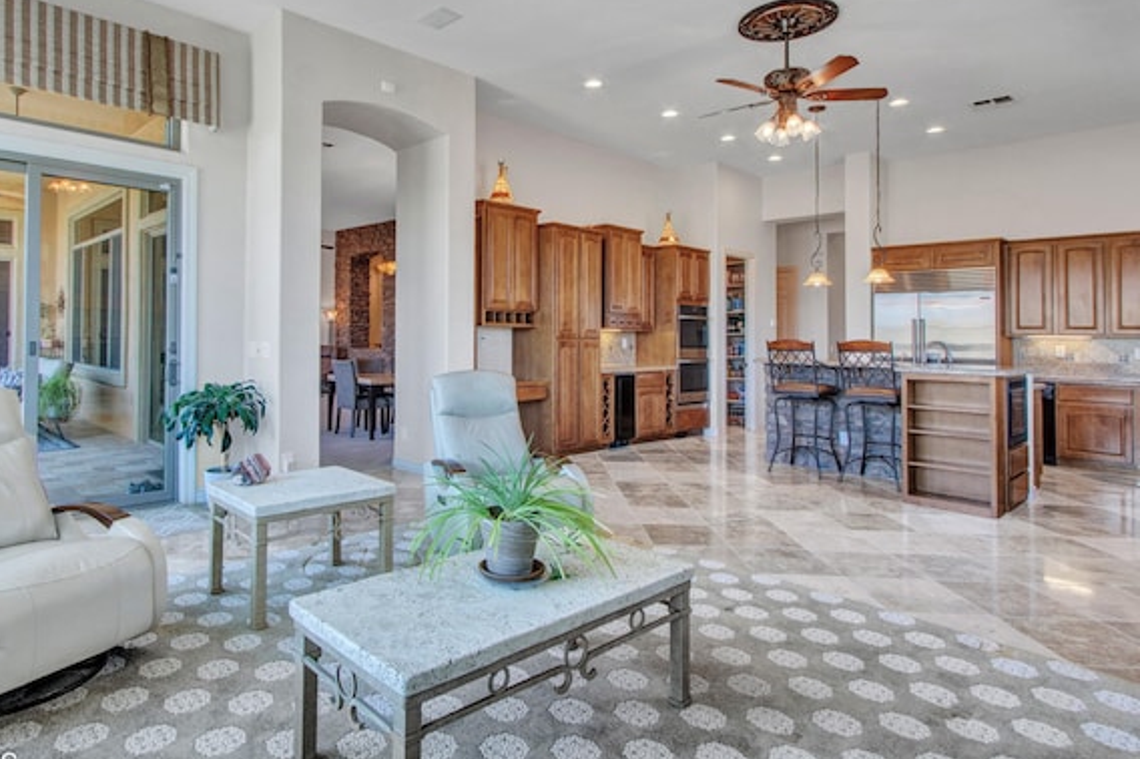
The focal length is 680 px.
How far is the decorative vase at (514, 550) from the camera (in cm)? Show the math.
Edges: (510, 520), (510, 580)
Real size ≈ 18.8 cm
Size in pixels = 580 - 520 = 60 px
Depth = focal length · real size / size in pixels = 680 · 18.8 / 60 = 213.1 cm
